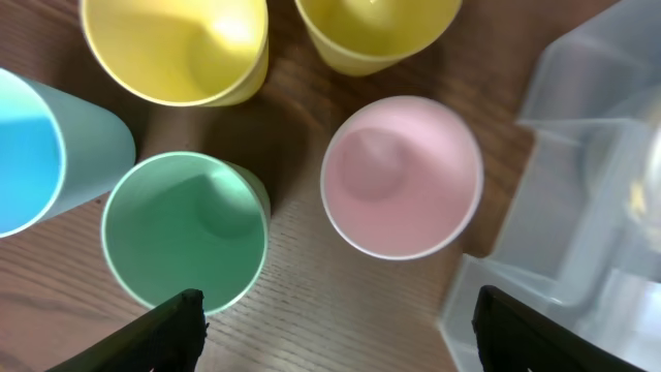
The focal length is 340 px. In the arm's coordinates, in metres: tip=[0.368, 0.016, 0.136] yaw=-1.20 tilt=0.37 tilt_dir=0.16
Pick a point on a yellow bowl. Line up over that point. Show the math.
Yellow bowl: pixel (180, 50)
Spot straight below the gripper: (314, 213)
Offset right in the image ~ -0.083 m
Offset up in the image ~ 0.106 m
Image right, in the arm's axes = (cos(yaw), sin(yaw)) = (cos(-1.20), sin(-1.20)) = (0.362, -0.932)
Image up, in the arm's axes = (-sin(yaw), cos(yaw)) = (0.932, 0.362)
Move = offset right * image right + offset up * image up = -0.083 * (0.362, -0.932) + 0.106 * (0.932, 0.362) = (0.069, 0.116) m
Goal = tip + move = (0.368, 0.016) + (0.069, 0.116) = (0.437, 0.132) m
Distance to move = sqrt(0.069**2 + 0.116**2) = 0.135 m
Lined up to begin with (within 0.02 m)? 0.135 >= 0.02, so no
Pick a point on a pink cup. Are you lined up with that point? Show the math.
Pink cup: pixel (403, 171)
Spot straight below the gripper: (314, 213)
Offset right in the image ~ 0.064 m
Offset up in the image ~ 0.031 m
Image right, in the arm's axes = (cos(yaw), sin(yaw)) = (cos(-1.20), sin(-1.20)) = (0.362, -0.932)
Image up, in the arm's axes = (-sin(yaw), cos(yaw)) = (0.932, 0.362)
Move = offset right * image right + offset up * image up = 0.064 * (0.362, -0.932) + 0.031 * (0.932, 0.362) = (0.052, -0.048) m
Goal = tip + move = (0.368, 0.016) + (0.052, -0.048) = (0.420, -0.032) m
Distance to move = sqrt(0.052**2 + (-0.048)**2) = 0.071 m
Lined up (within 0.02 m)? 0.071 >= 0.02, so no
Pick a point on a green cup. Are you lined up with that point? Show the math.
Green cup: pixel (187, 213)
Spot straight below the gripper: (314, 213)
Offset right in the image ~ -0.085 m
Offset up in the image ~ 0.003 m
Image right, in the arm's axes = (cos(yaw), sin(yaw)) = (cos(-1.20), sin(-1.20)) = (0.362, -0.932)
Image up, in the arm's axes = (-sin(yaw), cos(yaw)) = (0.932, 0.362)
Move = offset right * image right + offset up * image up = -0.085 * (0.362, -0.932) + 0.003 * (0.932, 0.362) = (-0.028, 0.080) m
Goal = tip + move = (0.368, 0.016) + (-0.028, 0.080) = (0.340, 0.096) m
Distance to move = sqrt((-0.028)**2 + 0.080**2) = 0.085 m
Lined up (within 0.02 m)? 0.085 >= 0.02, so no
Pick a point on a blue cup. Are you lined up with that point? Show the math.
Blue cup: pixel (67, 146)
Spot straight below the gripper: (314, 213)
Offset right in the image ~ -0.112 m
Offset up in the image ~ 0.046 m
Image right, in the arm's axes = (cos(yaw), sin(yaw)) = (cos(-1.20), sin(-1.20)) = (0.362, -0.932)
Image up, in the arm's axes = (-sin(yaw), cos(yaw)) = (0.932, 0.362)
Move = offset right * image right + offset up * image up = -0.112 * (0.362, -0.932) + 0.046 * (0.932, 0.362) = (0.002, 0.121) m
Goal = tip + move = (0.368, 0.016) + (0.002, 0.121) = (0.370, 0.137) m
Distance to move = sqrt(0.002**2 + 0.121**2) = 0.121 m
Lined up (within 0.02 m)? 0.121 >= 0.02, so no
